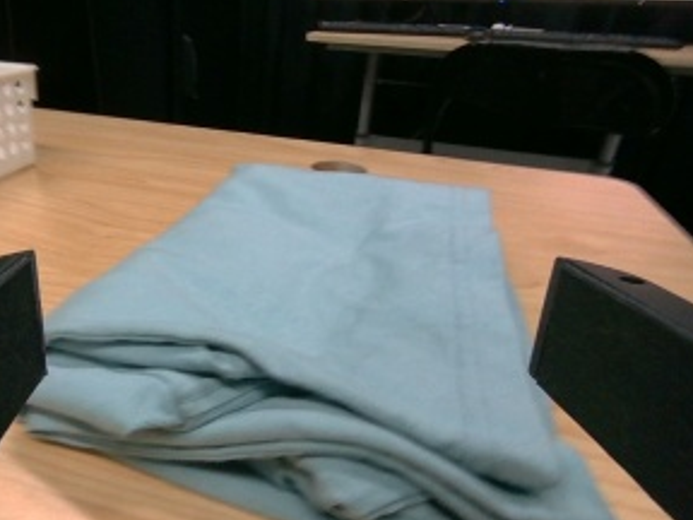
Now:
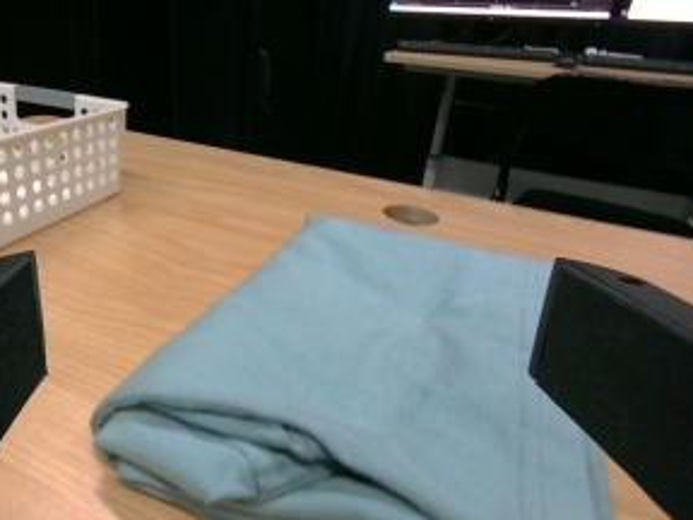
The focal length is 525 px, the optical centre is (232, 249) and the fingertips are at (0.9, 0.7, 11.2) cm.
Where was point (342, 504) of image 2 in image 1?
[276, 419]
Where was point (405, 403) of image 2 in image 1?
[340, 324]
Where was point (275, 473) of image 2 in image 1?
[201, 397]
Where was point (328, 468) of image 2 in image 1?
[261, 388]
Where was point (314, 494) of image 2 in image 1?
[245, 415]
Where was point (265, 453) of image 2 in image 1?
[190, 379]
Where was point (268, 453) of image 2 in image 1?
[193, 378]
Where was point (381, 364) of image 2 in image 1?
[314, 292]
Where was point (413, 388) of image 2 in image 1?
[348, 310]
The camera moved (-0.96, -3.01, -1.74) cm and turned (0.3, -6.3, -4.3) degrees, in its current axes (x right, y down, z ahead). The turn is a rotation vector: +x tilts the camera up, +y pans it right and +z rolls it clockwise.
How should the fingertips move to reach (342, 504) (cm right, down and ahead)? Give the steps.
Same point in image 1: (276, 419)
Lens distortion: small
With the camera's turn undone = (276, 419) rotated by (-0.3, 6.3, 4.3) degrees = (322, 430)
Shift in y = 430 - 504 = -74 px
Pixels from centre = 430 - 249 = 181 px
Depth = (focal length · move down - pixels from centre · move ahead) / shift = (525 · (-3.01) - 181 · (-1.74)) / (-74) = (-1580.25 - (-314.94)) / (-74) = -1265.31 / (-74) = 17.1 cm
Right of the camera = (x - centre x) · depth / focal length = (342 - 232) · 17.1 / 525 = 3.6 cm
Down from the camera = (y - centre y) · depth / focal length = (504 - 249) · 17.1 / 525 = 8.3 cm
Offset = (right, down, depth) - fingertips = (3.6, 8.3, 17.1) - (0.9, 0.7, 11.2) = (2.7, 7.6, 5.9) cm
If I closed now, would that point be between the fingertips? no
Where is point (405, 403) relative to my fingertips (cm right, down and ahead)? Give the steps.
Same point in image 1: (340, 324)
Lens distortion: small
With the camera's turn undone = (340, 324) rotated by (-0.3, 6.3, 4.3) degrees = (396, 339)
Shift in y = 339 - 403 = -64 px
Pixels from centre = 339 - 249 = 90 px
Depth = (focal length · move down - pixels from centre · move ahead) / shift = (525 · (-3.01) - 90 · (-1.74)) / (-64) = (-1580.25 - (-156.6)) / (-64) = -1423.65 / (-64) = 22.2 cm
Right of the camera = (x - centre x) · depth / focal length = (405 - 232) · 22.2 / 525 = 7.3 cm
Down from the camera = (y - centre y) · depth / focal length = (403 - 249) · 22.2 / 525 = 6.5 cm
Offset = (right, down, depth) - fingertips = (7.3, 6.5, 22.2) - (0.9, 0.7, 11.2) = (6.4, 5.8, 11.0) cm
If I closed now, would that point be between the fingertips? no
